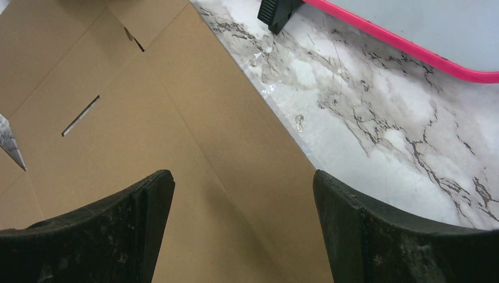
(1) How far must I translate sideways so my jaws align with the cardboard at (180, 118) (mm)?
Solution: 52 mm to the left
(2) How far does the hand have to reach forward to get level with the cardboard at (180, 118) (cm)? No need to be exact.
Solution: 7 cm
